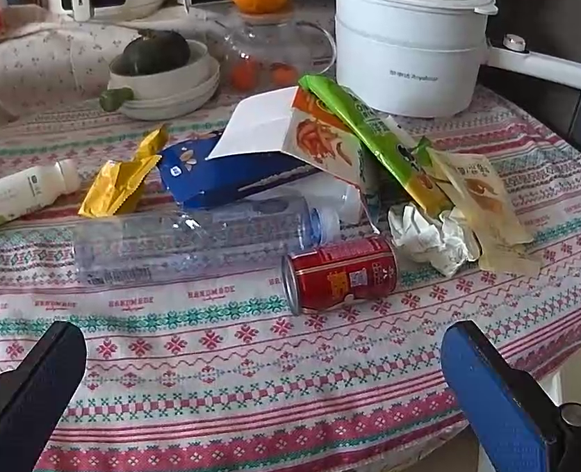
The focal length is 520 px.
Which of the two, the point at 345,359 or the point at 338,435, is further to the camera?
the point at 345,359

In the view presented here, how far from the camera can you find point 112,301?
35.5 centimetres

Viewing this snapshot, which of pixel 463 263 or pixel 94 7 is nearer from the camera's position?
pixel 463 263

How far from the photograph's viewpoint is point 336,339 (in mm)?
337

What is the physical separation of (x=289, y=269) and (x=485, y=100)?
1.602ft

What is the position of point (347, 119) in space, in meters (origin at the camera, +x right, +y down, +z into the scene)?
(0.053, -0.107, 0.386)

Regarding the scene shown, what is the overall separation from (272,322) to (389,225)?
0.536 ft

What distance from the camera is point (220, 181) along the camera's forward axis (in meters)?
0.365

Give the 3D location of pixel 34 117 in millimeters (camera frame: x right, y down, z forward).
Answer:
(-407, -184, 583)

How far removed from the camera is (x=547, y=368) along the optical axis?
34.9 centimetres

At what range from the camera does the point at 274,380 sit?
30.7cm

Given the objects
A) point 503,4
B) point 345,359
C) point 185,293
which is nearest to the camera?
point 345,359

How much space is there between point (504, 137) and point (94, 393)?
0.583 meters

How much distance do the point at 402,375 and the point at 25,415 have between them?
0.952ft

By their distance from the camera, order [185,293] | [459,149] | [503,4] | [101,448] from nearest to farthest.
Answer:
[101,448], [185,293], [459,149], [503,4]

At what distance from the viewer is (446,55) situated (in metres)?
0.492

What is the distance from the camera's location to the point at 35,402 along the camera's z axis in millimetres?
71

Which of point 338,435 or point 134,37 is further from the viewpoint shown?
point 134,37

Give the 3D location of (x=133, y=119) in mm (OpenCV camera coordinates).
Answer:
(-227, -167, 581)

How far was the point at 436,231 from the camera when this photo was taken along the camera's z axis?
1.205 ft

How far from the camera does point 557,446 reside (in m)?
0.057

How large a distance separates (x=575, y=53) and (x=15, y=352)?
864 mm
